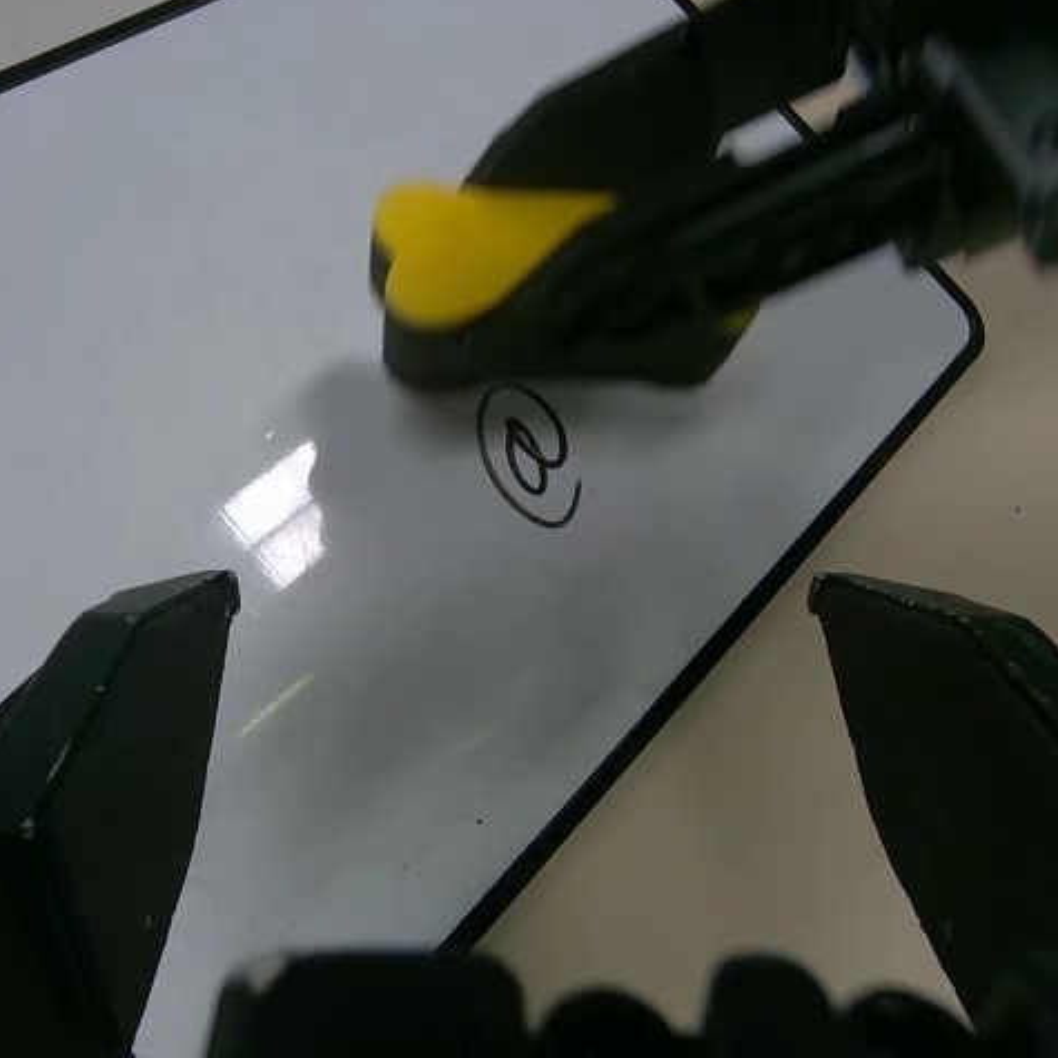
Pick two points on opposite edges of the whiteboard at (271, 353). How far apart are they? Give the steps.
Real size ≈ 19.3 cm
Edges: (37, 79), (614, 754)
Size in the image = √((614 - 37)² + (754 - 79)²) = 888 px
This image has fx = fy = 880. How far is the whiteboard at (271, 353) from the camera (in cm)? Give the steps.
Depth = focal length × real size / size in the image = 880 × 19.3 / 888 = 19.1 cm
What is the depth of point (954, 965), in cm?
7.7
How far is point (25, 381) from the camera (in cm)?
16.9
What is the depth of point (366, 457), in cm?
18.4
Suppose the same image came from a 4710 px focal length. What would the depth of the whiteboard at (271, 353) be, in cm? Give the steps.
Depth = focal length × real size / size in the image = 4710 × 19.3 / 888 = 102.4 cm
